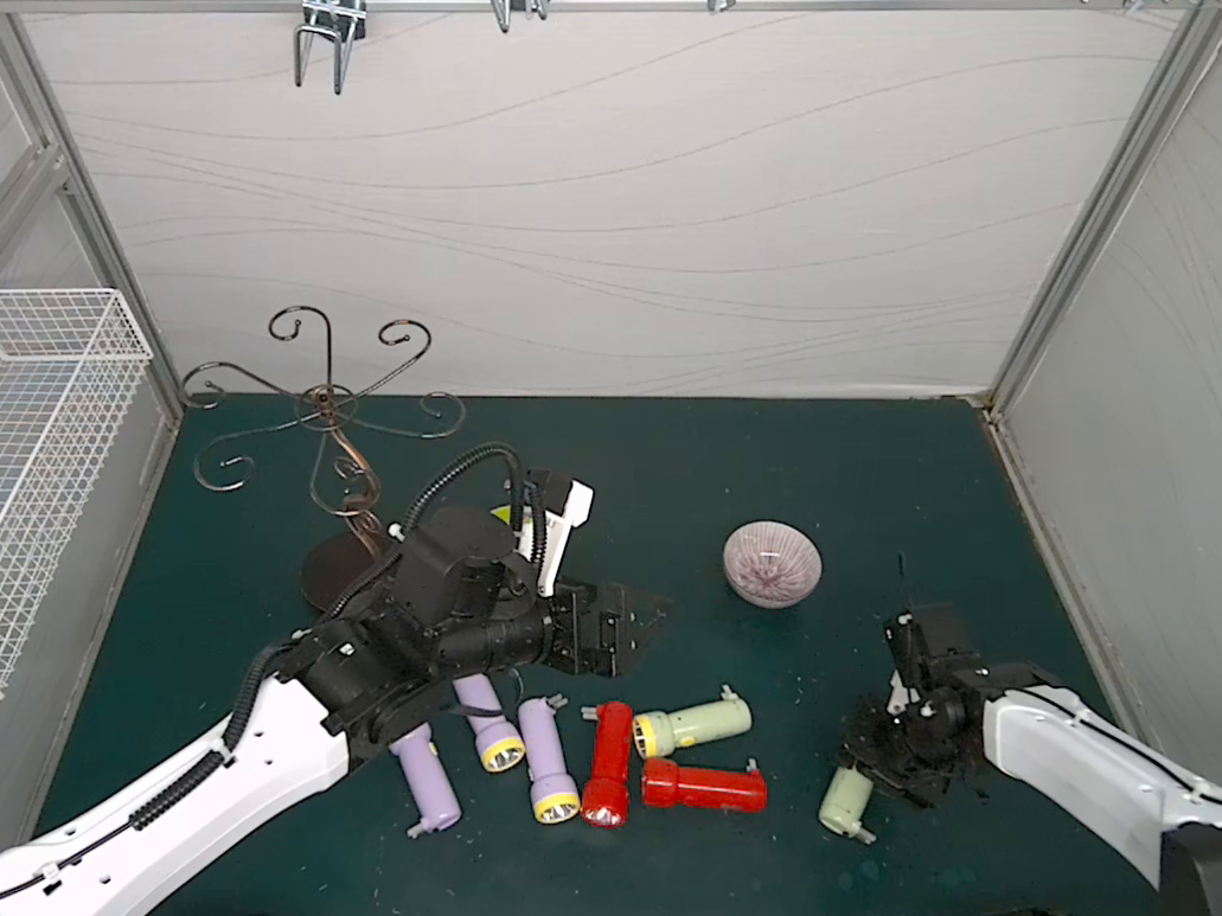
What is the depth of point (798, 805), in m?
0.871
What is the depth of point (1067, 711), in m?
0.588
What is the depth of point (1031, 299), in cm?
114.6
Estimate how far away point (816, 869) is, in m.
0.838
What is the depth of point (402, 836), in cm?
84.8
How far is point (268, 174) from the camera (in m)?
1.000
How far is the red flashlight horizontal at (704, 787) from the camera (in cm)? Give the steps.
Endpoints: (645, 778), (762, 796)
True size ≈ 11.6 cm
Size in the image = √((762 - 645)² + (796 - 778)²) = 118 px
Focal length ≈ 870 px
Distance from the camera = focal length · true size / size in the image = 870 · 11.6 / 118 = 85.5 cm
